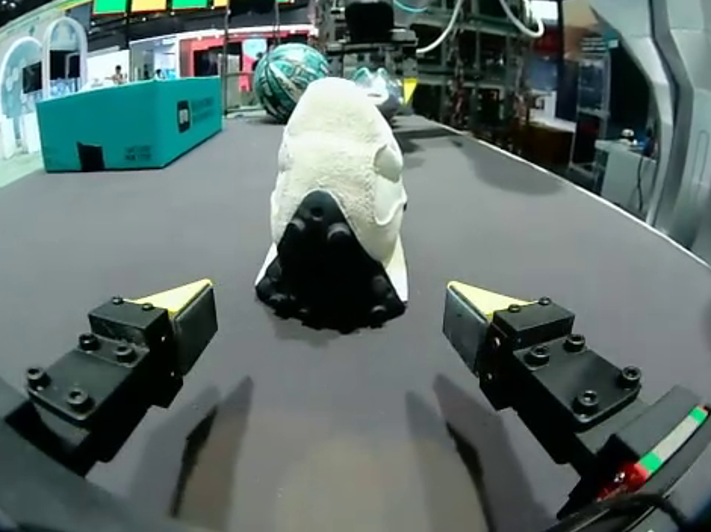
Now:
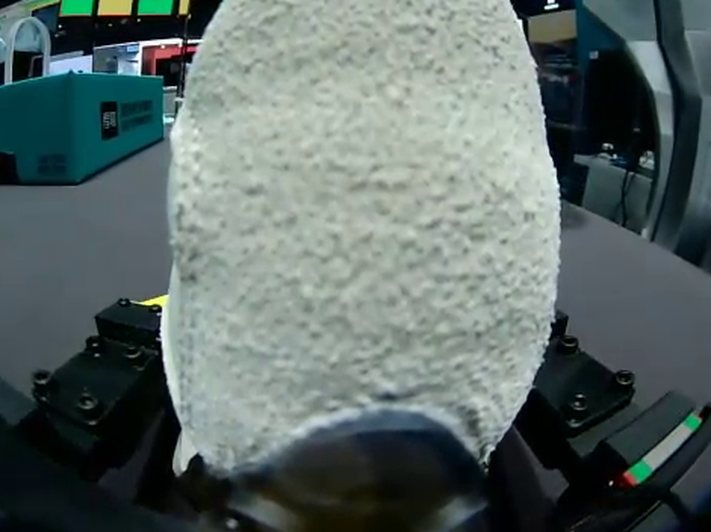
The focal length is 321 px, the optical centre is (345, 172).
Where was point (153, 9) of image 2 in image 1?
[188, 2]
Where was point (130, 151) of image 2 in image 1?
[198, 141]
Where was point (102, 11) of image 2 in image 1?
[136, 7]
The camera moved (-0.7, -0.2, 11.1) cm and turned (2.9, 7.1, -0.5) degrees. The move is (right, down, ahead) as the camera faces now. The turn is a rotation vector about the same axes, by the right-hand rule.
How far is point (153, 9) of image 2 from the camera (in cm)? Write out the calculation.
Match in image 1: (188, 2)
Lens distortion: too large to triangulate
Estimated depth ~ 405.0 cm
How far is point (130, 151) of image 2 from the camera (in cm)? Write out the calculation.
Match in image 1: (198, 141)
Lens distortion: too large to triangulate
Estimated depth ~ 46.1 cm
